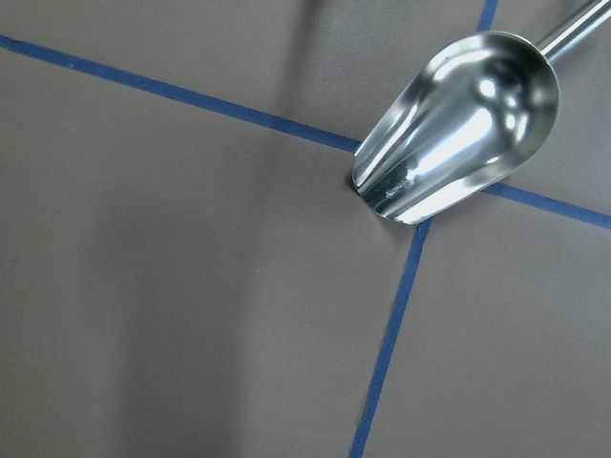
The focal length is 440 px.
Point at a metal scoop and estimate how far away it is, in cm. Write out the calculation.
Pixel: (475, 114)
Edges: (439, 52), (537, 150)
Span in the image = sqrt((537 - 439)^2 + (150 - 52)^2) = 139 px
True span ≈ 9.4 cm
Distance from the camera = focal length * true span / span in the image = 440 * 9.4 / 139 = 29.8 cm
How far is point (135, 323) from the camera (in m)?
0.332
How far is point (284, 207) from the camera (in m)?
0.334
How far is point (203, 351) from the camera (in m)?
0.334
